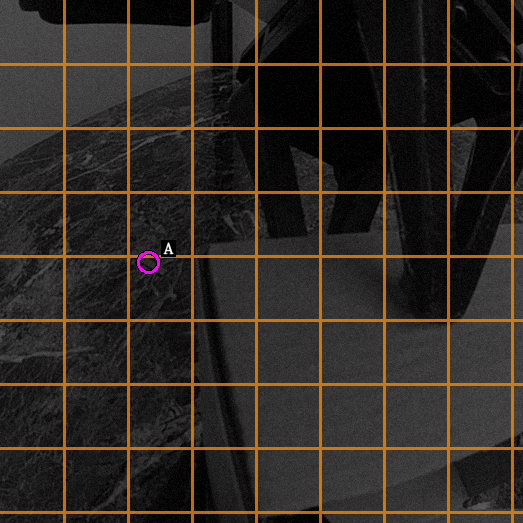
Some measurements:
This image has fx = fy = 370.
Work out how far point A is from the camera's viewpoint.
~23.2 cm.
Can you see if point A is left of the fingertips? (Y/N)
Y.
